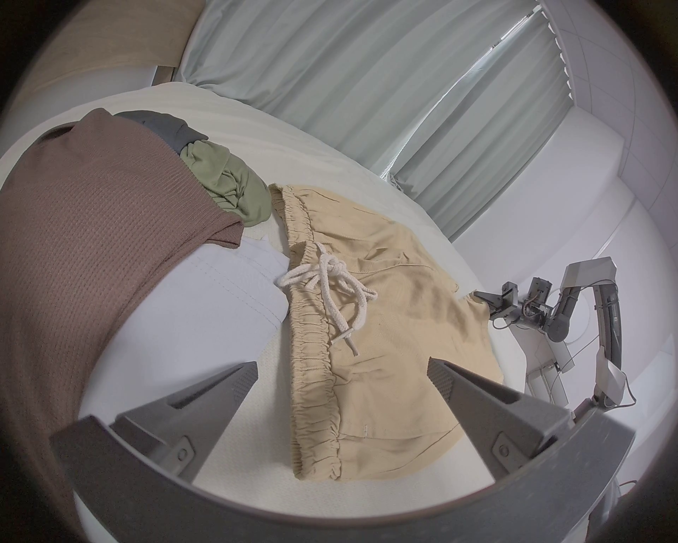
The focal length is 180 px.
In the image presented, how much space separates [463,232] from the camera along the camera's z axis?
1.90 meters

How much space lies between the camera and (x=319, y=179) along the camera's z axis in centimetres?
39.8

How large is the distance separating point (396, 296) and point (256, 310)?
0.578 feet

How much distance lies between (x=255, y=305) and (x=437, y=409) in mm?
224

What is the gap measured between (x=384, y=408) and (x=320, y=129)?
1246mm

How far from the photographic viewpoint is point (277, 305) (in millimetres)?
131

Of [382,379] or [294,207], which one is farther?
[294,207]

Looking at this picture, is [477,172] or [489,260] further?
[489,260]

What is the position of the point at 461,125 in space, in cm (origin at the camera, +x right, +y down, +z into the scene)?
(88.9, -105.7, 93.8)

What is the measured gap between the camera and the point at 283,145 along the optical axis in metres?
0.43

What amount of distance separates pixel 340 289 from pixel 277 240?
8.7 cm

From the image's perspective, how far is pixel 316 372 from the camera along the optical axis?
0.12 meters

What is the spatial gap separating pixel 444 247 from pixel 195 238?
985 millimetres

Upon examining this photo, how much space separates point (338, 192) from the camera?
40.6 centimetres

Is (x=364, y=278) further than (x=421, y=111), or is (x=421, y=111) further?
(x=421, y=111)

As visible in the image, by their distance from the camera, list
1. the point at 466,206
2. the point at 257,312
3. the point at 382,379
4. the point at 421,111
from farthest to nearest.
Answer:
the point at 466,206
the point at 421,111
the point at 382,379
the point at 257,312

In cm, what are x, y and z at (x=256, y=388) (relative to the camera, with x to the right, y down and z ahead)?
(-5.3, 7.4, 9.9)

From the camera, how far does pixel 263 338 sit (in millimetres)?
116

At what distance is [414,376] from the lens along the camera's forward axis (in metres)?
0.18

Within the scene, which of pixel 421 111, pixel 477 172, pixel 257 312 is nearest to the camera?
pixel 257 312

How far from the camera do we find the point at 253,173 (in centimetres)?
18.8

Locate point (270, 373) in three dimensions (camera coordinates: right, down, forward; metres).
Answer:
(-0.046, 0.069, 0.110)

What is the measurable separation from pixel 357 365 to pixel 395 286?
4.95 inches
